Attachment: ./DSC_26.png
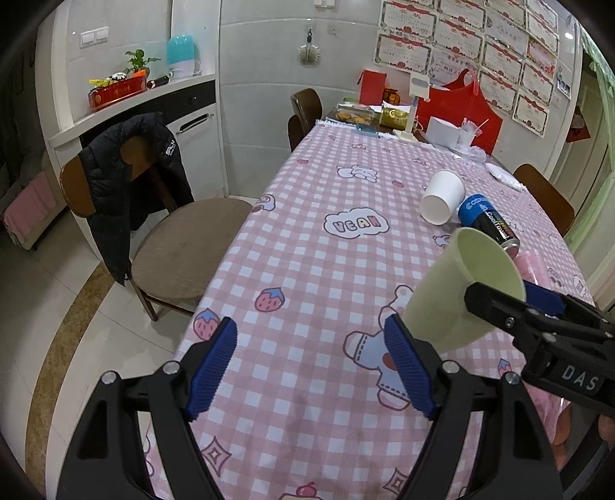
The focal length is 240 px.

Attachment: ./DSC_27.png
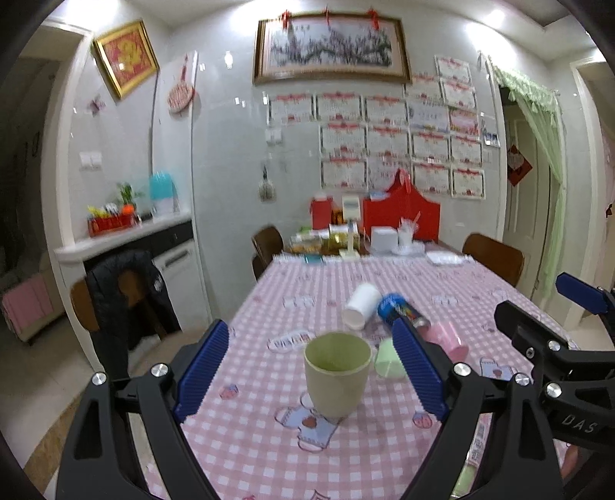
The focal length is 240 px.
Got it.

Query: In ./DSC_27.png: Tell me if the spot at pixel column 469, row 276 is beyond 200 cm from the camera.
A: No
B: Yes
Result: A
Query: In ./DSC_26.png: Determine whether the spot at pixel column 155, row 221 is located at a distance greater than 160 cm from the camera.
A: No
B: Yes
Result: A
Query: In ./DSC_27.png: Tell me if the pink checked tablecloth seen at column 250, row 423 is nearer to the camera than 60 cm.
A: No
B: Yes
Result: B
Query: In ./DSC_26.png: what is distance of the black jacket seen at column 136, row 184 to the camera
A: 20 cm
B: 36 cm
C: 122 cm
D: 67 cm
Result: D
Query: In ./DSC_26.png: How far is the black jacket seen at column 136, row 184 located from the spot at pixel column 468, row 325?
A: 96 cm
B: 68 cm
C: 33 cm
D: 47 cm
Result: A
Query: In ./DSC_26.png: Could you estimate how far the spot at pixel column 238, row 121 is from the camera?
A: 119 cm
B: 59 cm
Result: A
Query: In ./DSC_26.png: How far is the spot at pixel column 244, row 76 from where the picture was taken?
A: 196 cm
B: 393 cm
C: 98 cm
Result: C
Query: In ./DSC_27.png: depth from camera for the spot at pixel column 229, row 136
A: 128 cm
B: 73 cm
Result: A
